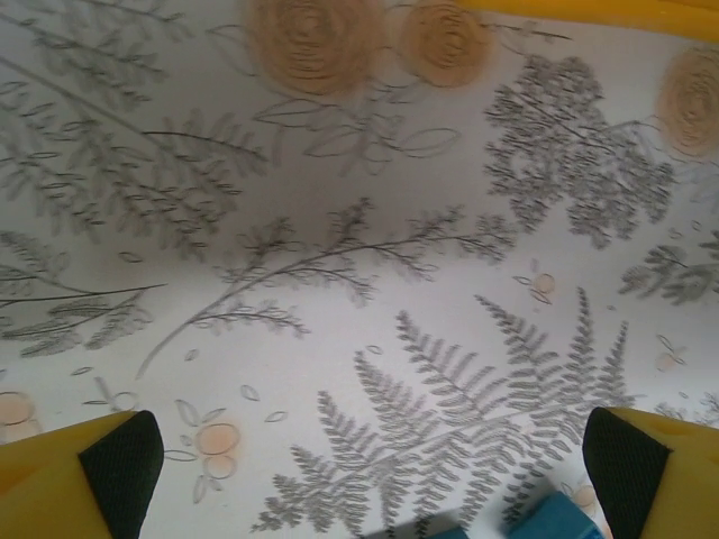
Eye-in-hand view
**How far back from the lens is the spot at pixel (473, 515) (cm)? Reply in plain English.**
It's 17.3 cm away.

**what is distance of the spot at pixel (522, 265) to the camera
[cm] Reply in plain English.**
It's about 15.7 cm away.

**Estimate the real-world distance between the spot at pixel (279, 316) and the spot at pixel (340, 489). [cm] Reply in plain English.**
Just about 6.8 cm.

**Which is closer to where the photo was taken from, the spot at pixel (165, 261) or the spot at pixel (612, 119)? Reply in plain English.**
Pretty sure it's the spot at pixel (165, 261).

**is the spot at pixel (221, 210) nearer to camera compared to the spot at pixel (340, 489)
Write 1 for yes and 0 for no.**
1

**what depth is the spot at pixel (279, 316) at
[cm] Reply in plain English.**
Its depth is about 13.8 cm.

